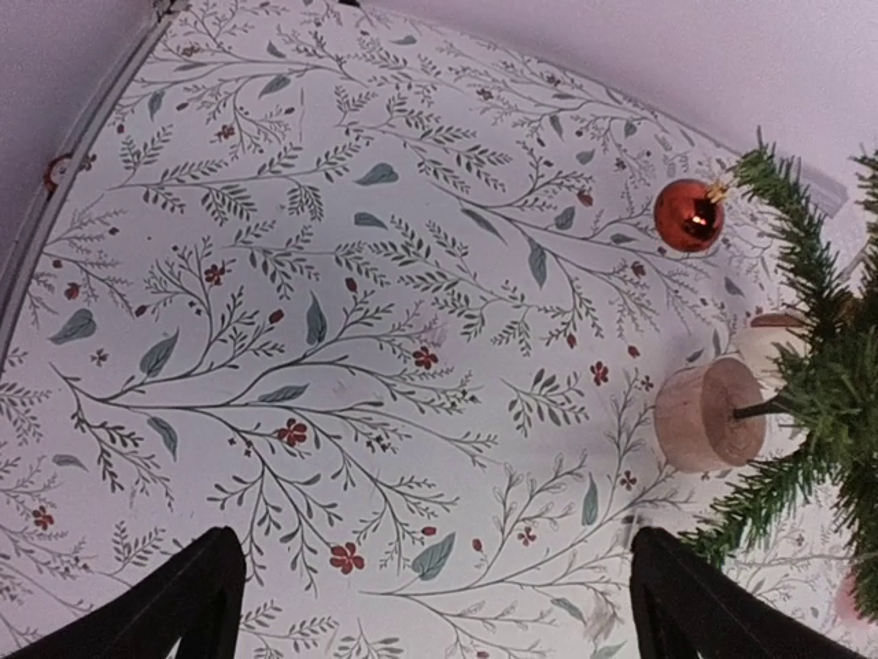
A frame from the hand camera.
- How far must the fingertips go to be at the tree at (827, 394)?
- 0.212 metres
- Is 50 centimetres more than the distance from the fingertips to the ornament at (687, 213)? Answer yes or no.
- Yes
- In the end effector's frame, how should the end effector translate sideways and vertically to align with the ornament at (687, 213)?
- Right by 0.151 metres / up by 0.040 metres
